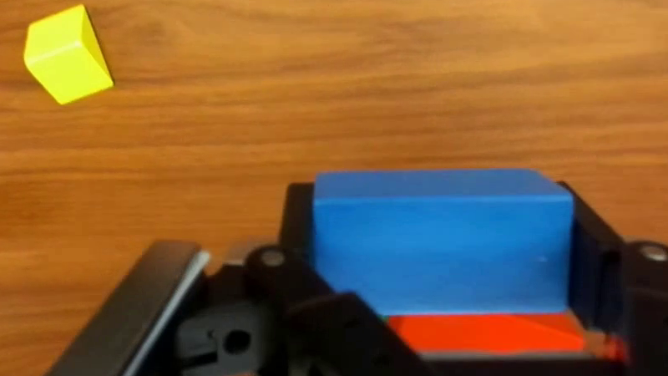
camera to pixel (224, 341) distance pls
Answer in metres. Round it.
0.12
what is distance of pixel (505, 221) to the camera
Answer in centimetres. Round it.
14
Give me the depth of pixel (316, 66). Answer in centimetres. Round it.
30
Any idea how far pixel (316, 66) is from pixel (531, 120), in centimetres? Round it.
11
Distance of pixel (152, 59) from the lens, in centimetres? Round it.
30
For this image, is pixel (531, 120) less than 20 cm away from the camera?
no
